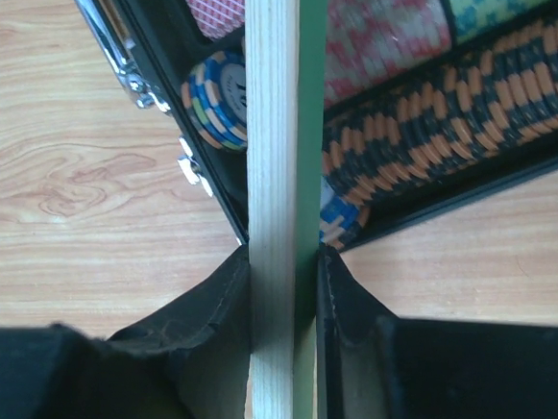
(1) Quick one: depth of the point at (357, 150)?
Solution: About 15.7 cm.
(2) Quick one: depth of the point at (25, 222)?
Solution: About 25.1 cm.
(3) Quick one: depth of the point at (141, 199)?
Solution: About 22.9 cm.
(4) Quick one: depth of the point at (253, 306)?
Solution: About 12.0 cm.
(5) Quick one: depth of the point at (122, 98)?
Solution: About 21.4 cm.
(6) Quick one: depth of the point at (68, 41)?
Solution: About 21.1 cm.
